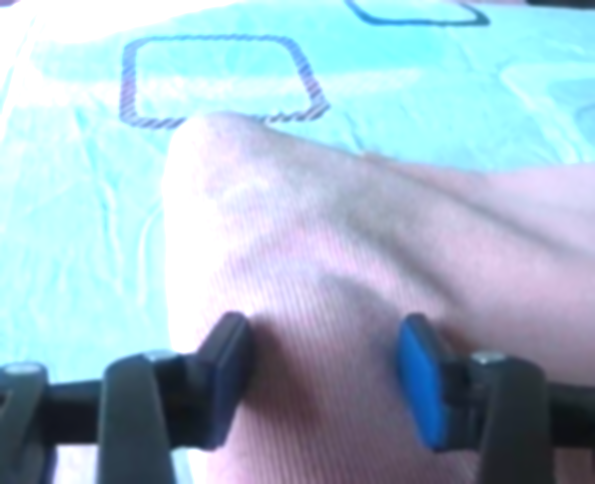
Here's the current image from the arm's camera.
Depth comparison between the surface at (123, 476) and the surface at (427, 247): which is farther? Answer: The surface at (427, 247), I'd say.
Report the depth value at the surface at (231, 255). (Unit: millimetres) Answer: Close to 183 millimeters.
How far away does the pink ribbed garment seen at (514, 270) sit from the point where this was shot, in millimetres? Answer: The depth is 189 millimeters.
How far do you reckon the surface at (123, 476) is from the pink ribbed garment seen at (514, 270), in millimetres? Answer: Looks like 149 millimeters.
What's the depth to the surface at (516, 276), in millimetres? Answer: It's roughly 187 millimeters from the lens.
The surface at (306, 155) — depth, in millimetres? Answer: Estimated at 222 millimeters.
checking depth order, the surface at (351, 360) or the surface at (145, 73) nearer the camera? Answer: It's the surface at (351, 360).
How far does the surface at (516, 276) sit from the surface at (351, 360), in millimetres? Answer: Estimated: 67 millimeters.
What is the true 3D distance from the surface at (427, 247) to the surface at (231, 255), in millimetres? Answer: Somewhere around 60 millimeters.
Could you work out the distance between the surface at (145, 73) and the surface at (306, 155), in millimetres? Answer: Straight line: 155 millimeters.
